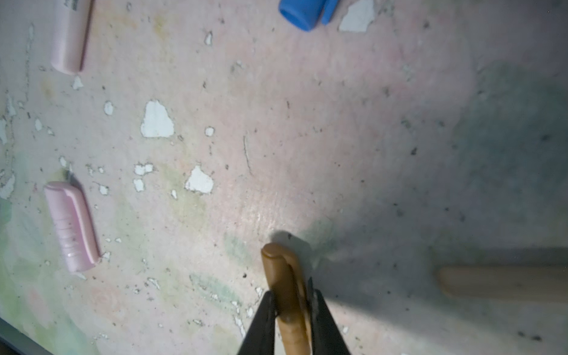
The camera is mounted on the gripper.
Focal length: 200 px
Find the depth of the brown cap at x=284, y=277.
It's 9.1 cm away.
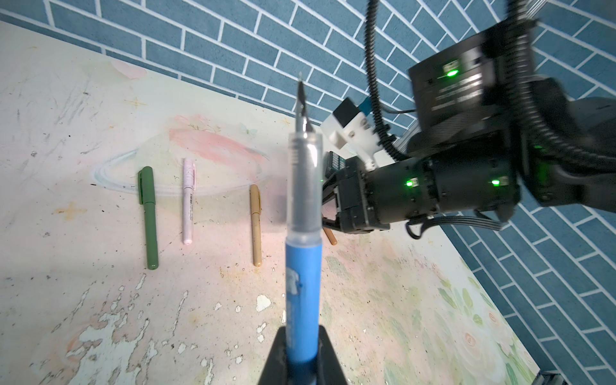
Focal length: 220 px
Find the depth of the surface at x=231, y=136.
It's 43.3 cm away.
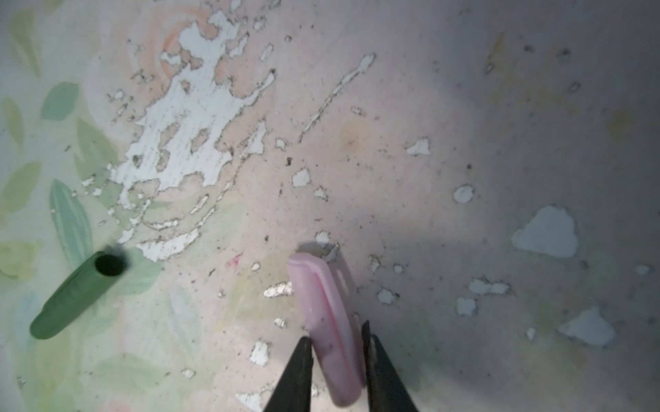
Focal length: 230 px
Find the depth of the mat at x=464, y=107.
It's 8.5 cm away.
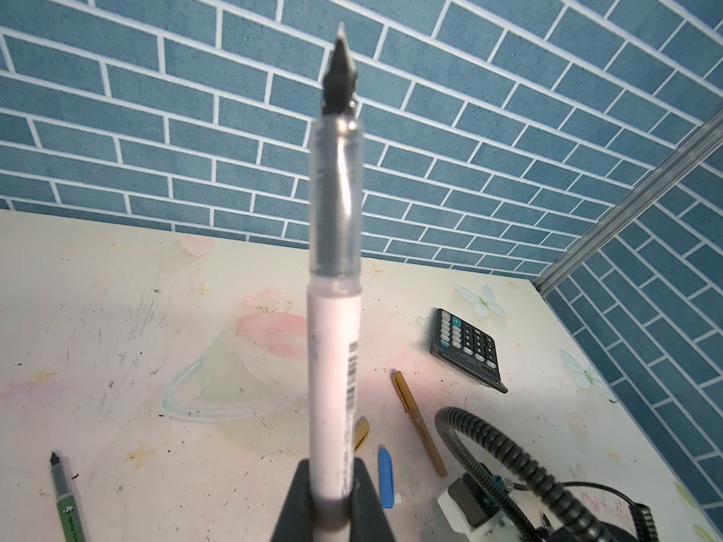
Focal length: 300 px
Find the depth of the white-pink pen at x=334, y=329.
It's 6.3 cm away.
